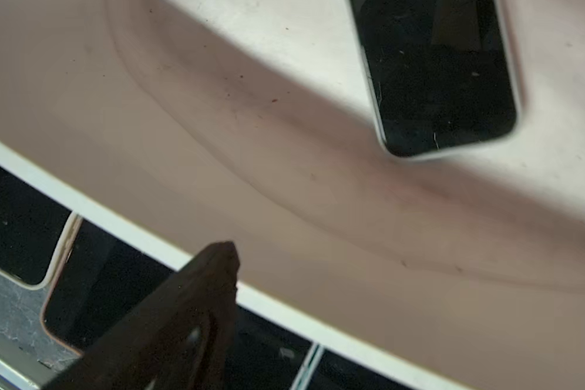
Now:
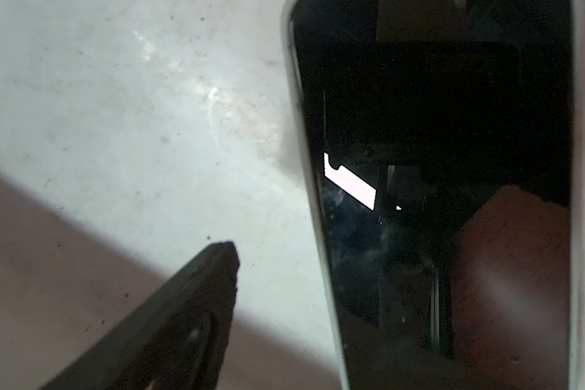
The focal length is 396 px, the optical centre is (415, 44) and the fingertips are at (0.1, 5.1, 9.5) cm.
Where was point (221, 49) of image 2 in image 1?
out of view
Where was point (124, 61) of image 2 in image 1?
out of view
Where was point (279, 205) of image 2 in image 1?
out of view
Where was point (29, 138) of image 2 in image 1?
out of view
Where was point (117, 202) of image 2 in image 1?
[236, 12]
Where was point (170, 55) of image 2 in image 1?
out of view
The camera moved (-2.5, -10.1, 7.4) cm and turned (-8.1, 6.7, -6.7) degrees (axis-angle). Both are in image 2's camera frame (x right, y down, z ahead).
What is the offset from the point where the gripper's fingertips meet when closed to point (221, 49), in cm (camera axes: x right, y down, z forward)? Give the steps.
In image 1: out of view, so can't triangulate
Depth by eye ≈ 10.7 cm
Right of the camera = (x − centre x) × depth ÷ focal length = (221 − 415) × 10.7 ÷ 396 = -5.2 cm
Down from the camera = (y − centre y) × depth ÷ focal length = (49 − 44) × 10.7 ÷ 396 = 0.1 cm
Offset = (right, down, depth) − fingertips = (-5.2, 0.1, 10.7) − (0.1, 5.1, 9.5) = (-5.3, -5.0, 1.2) cm
Between the fingers? no
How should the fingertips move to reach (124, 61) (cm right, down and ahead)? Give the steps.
In image 1: out of view, so can't triangulate
Depth by eye ≈ 10.8 cm
Right of the camera = (x − centre x) × depth ÷ focal length = (124 − 415) × 10.8 ÷ 396 = -7.9 cm
Down from the camera = (y − centre y) × depth ÷ focal length = (61 − 44) × 10.8 ÷ 396 = 0.5 cm
Offset = (right, down, depth) − fingertips = (-7.9, 0.5, 10.8) − (0.1, 5.1, 9.5) = (-8.0, -4.6, 1.3) cm
Between the fingers? no
